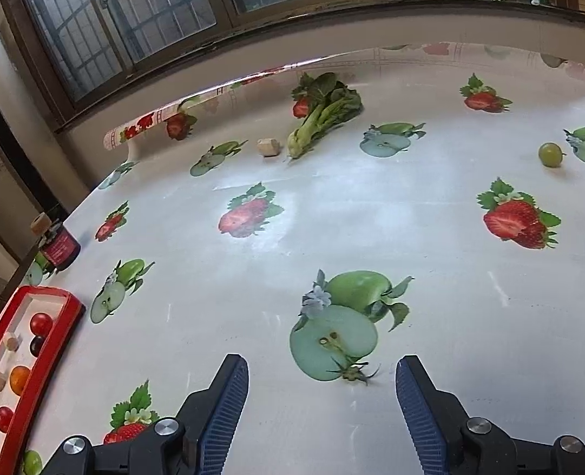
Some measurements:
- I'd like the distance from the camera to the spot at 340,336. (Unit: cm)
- 21.7 cm
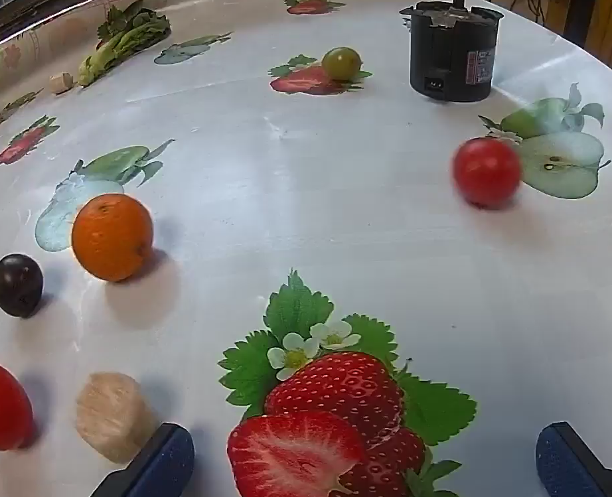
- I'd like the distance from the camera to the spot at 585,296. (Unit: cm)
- 13.2 cm
